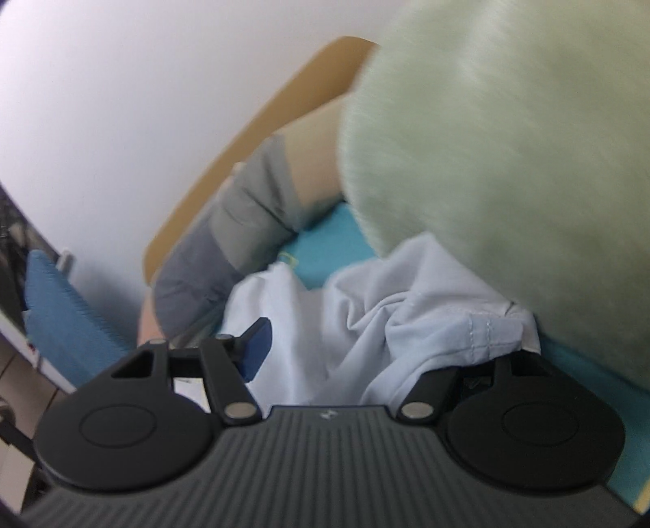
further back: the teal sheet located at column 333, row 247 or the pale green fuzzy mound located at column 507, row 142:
The teal sheet
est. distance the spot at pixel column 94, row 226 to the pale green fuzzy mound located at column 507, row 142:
107.9 cm
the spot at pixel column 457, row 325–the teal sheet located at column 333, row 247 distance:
23.4 cm
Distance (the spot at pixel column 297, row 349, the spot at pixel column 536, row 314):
12.6 cm
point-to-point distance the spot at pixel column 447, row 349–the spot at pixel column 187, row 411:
6.5 cm
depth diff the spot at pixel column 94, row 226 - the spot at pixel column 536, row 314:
68.6 cm
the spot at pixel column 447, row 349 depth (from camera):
7.2 cm
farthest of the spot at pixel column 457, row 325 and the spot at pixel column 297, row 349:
The spot at pixel column 297, row 349
